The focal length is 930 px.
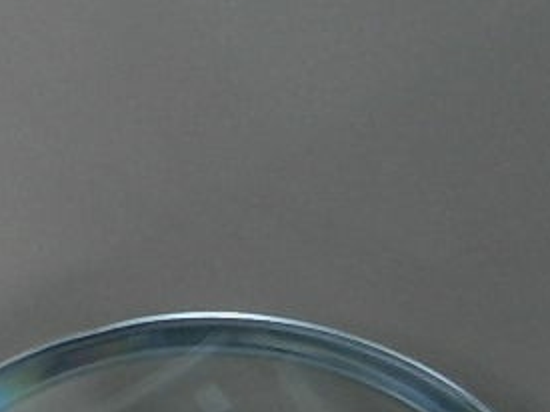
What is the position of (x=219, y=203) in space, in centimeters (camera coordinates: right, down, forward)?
(-1.3, -0.1, 20.9)

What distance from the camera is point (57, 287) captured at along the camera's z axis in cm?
20.2

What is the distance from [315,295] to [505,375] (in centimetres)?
4.5

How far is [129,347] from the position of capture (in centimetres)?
20.0

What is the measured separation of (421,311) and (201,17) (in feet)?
0.27

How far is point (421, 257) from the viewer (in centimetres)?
21.3

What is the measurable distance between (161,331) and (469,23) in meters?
0.10

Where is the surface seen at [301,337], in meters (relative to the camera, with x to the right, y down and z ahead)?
(0.006, 0.029, 0.203)

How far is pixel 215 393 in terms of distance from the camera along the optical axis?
0.20 m

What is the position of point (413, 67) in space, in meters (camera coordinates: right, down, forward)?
(0.031, -0.032, 0.220)

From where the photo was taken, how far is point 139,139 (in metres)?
0.21

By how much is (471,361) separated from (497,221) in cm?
3.2

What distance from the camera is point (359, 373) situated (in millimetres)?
204

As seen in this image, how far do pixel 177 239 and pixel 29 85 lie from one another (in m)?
0.05

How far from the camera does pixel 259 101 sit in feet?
0.70

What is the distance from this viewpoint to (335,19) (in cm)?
21.9

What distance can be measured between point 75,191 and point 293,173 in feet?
0.16

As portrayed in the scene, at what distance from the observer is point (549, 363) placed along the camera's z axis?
21.3cm
